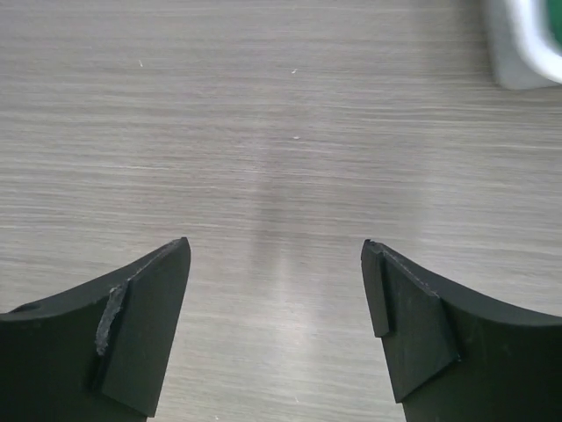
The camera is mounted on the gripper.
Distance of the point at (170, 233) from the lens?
32.5 cm
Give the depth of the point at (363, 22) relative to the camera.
32.0 cm
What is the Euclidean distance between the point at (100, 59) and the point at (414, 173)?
32.8 cm
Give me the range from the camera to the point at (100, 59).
34.6 cm
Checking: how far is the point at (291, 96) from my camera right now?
32.2 cm
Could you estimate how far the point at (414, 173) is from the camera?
30.6 cm
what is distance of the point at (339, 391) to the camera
30.0 cm
